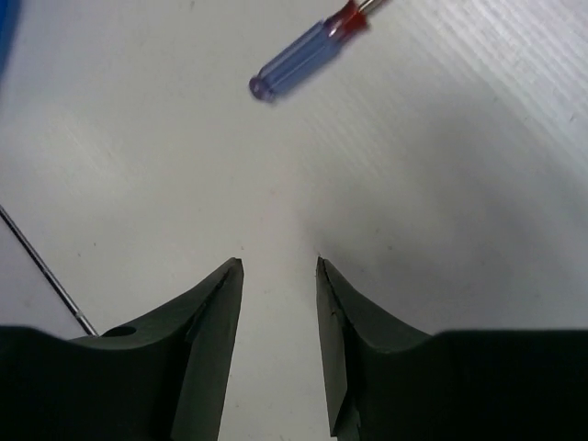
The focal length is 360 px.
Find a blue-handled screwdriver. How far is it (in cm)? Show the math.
Position in the image: (302, 62)
Edge pixels: (306, 32), (330, 61)
Apparent size = √((330 − 306)² + (61 − 32)²) = 38 px
Actual size ≈ 2.1 cm
Depth = focal length × actual size / apparent size = 360 × 2.1 / 38 = 19.9 cm
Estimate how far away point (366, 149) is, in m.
0.202
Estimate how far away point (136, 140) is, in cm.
28.2
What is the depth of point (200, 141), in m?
0.253
